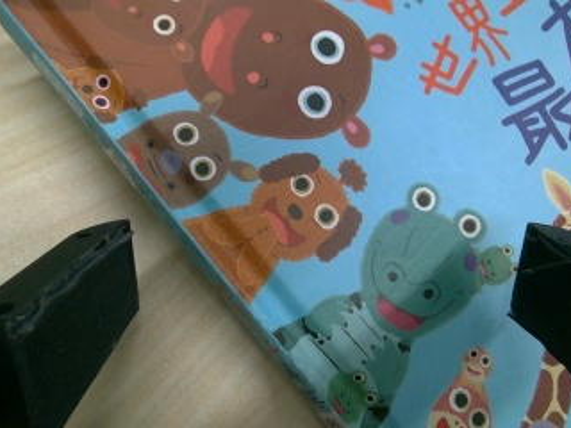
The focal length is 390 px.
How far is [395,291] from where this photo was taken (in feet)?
0.300

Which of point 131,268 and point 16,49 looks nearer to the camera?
point 131,268

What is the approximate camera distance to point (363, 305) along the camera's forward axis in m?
0.090

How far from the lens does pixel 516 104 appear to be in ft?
0.369

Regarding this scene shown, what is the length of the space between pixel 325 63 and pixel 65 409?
0.304 ft

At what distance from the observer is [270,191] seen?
0.091 meters

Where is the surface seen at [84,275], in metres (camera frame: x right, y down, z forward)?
(-0.033, 0.010, 0.064)

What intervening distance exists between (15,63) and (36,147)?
0.030 m

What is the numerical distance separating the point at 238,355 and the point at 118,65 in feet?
0.251

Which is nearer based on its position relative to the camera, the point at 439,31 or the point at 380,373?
the point at 380,373

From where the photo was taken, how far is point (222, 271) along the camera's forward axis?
0.085 metres

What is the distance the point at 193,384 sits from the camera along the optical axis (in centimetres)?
9.2

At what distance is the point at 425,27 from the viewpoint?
110 millimetres

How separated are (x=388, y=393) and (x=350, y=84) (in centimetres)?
7.6

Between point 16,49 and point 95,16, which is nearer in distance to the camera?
point 95,16

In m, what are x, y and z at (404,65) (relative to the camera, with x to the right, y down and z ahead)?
(0.033, -0.041, 0.106)

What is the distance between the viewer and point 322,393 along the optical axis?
3.26 inches

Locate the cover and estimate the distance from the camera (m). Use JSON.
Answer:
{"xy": [313, 134], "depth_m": 0.096}
